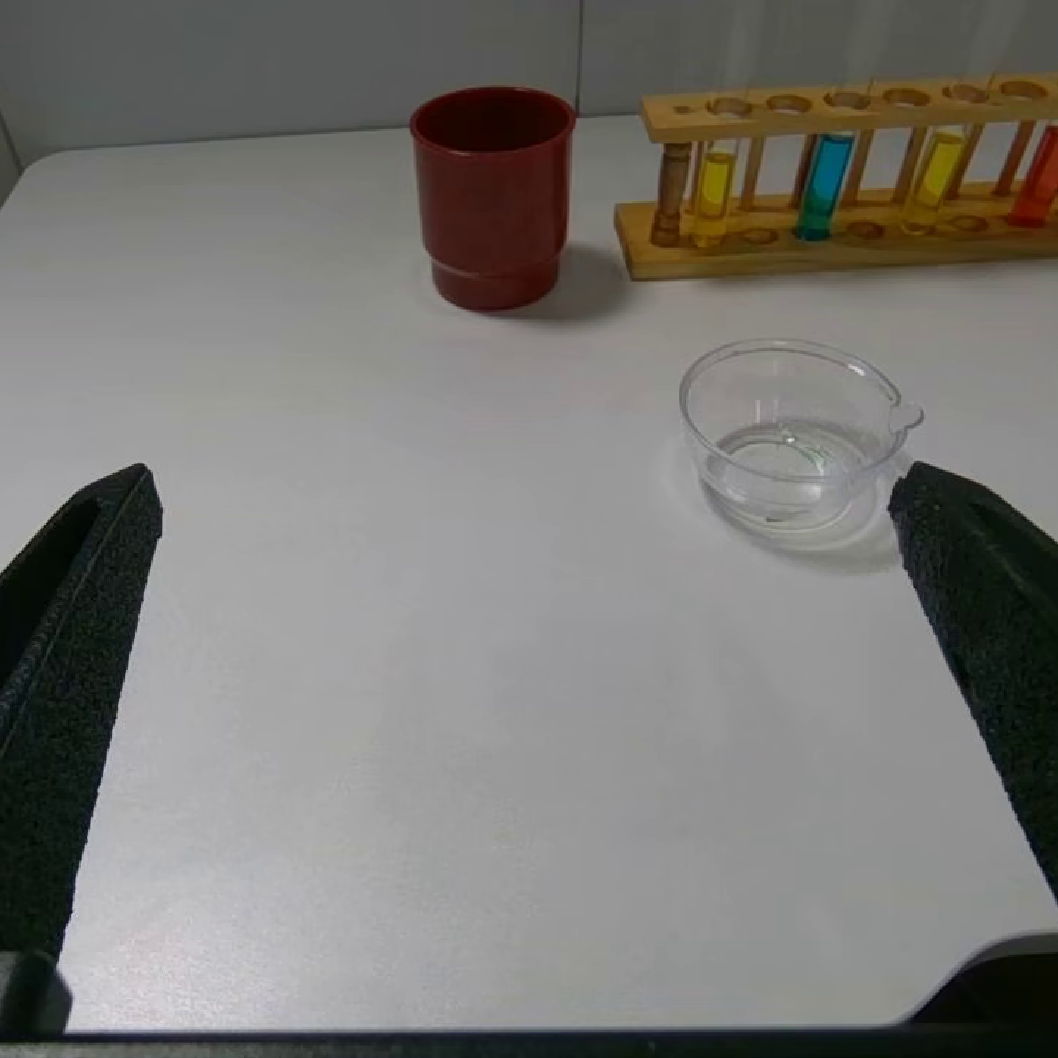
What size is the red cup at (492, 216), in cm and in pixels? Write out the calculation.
Real size ≈ 11.5 cm
Opposite edges: (492, 87), (492, 309)
Size in pixels = 309 - 87 = 222 px
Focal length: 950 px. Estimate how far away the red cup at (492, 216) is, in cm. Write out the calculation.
Distance = focal length · real size / size in pixels = 950 · 11.5 / 222 = 49.2 cm
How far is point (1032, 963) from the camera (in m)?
0.266
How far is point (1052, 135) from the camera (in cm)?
47.7
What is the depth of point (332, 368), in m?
0.473
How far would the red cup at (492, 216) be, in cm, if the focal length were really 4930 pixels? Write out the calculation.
Distance = focal length · real size / size in pixels = 4930 · 11.5 / 222 = 255.4 cm
